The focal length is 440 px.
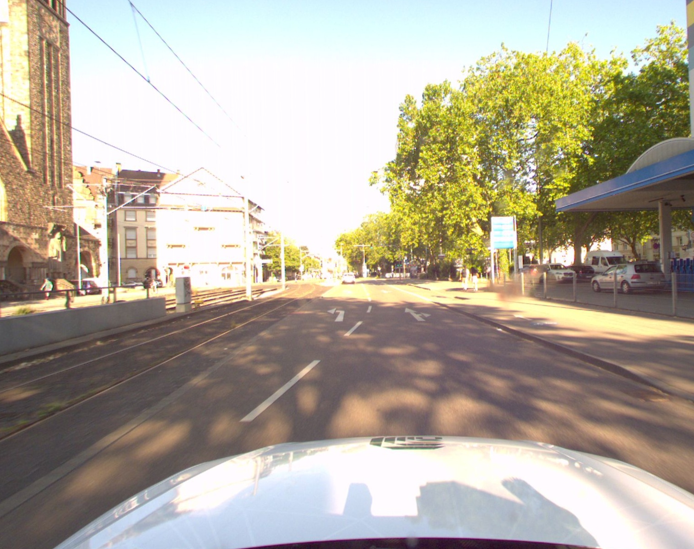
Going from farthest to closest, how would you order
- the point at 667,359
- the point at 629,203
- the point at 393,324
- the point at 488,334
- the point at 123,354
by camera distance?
the point at 629,203 > the point at 393,324 > the point at 488,334 > the point at 123,354 > the point at 667,359

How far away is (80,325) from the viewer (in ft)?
37.1

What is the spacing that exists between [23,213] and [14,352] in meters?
50.4

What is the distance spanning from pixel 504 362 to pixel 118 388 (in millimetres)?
5533

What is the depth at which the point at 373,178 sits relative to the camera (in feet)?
136

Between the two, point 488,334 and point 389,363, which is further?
point 488,334

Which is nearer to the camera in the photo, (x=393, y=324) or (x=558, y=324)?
(x=558, y=324)

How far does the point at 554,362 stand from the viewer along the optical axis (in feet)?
22.2

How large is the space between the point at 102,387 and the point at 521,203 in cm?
3590

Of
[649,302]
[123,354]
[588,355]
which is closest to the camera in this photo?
[588,355]

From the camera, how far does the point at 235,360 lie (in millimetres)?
7626

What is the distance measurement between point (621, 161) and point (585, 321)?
1129 inches

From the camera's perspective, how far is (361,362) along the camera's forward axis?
7238 millimetres

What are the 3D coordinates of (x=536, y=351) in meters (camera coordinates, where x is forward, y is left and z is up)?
(7.80, -3.52, -1.39)

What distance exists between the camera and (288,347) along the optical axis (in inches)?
347

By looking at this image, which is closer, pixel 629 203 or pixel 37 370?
pixel 37 370

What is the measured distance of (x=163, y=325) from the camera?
44.9 feet

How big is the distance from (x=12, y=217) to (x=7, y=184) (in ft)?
10.8

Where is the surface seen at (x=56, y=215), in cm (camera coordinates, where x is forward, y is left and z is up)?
(5576, 3289, 677)

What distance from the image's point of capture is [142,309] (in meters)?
14.4

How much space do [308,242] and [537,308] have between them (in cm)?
5689

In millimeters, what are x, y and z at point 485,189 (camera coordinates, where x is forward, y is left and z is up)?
(43543, -14347, 8471)

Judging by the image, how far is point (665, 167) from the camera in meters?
14.3
